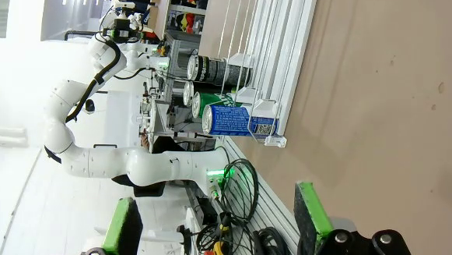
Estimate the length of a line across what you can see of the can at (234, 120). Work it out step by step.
Real span ~ 13.9 cm
Endpoints: (202, 119), (277, 123)
Span in pixels = sqrt((277 - 202)**2 + (123 - 119)**2) = 75 px
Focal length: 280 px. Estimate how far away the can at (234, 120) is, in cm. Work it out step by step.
Distance from the camera = focal length * real span / span in pixels = 280 * 13.9 / 75 = 51.9 cm
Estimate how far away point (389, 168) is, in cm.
30.4
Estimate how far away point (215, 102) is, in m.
0.554
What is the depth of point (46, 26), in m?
3.390
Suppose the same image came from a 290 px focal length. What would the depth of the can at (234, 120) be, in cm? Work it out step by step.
Distance from the camera = focal length * real span / span in pixels = 290 * 13.9 / 75 = 53.7 cm
